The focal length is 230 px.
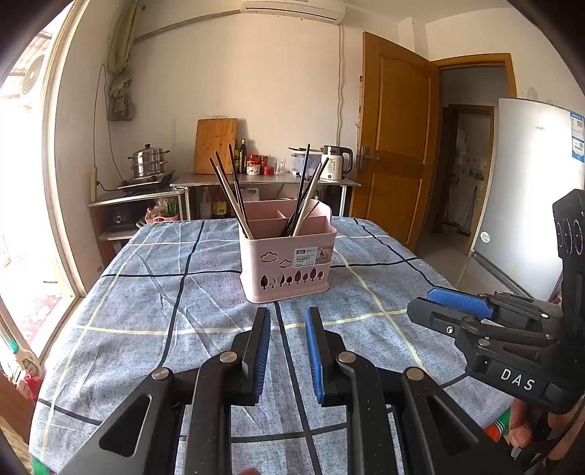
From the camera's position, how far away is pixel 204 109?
1.352 m

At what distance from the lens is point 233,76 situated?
4.167 ft

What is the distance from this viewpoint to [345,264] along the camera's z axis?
18.57 inches

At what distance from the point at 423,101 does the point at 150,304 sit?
208.1 cm

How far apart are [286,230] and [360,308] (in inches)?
6.87

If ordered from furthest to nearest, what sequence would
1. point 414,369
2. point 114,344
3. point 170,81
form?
1. point 170,81
2. point 114,344
3. point 414,369

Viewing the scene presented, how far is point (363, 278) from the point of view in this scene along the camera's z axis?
0.418m

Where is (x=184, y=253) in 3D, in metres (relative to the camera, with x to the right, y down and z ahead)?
(-0.243, -0.007, 0.477)

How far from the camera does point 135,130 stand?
4.121ft

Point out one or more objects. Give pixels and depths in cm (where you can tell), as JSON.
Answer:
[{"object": "cutting board", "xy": [216, 146], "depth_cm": 145.7}, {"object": "pink plastic utensil basket", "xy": [289, 270], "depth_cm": 35.2}, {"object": "steamer pot", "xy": [148, 161], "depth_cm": 115.7}, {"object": "table", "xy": [128, 292], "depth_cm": 33.0}, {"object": "fridge", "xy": [530, 183]}, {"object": "wooden door", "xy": [395, 139], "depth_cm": 138.1}]

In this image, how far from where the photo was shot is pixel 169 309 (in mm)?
314

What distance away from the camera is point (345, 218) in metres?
0.734

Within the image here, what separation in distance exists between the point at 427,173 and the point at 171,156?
82.78 inches

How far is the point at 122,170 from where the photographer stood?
136.1cm

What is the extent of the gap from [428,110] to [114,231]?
258.1cm

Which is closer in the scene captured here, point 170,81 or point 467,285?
point 467,285

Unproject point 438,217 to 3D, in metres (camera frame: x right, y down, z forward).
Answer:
(2.209, -0.577, 2.791)

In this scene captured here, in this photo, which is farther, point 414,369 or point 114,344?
point 114,344
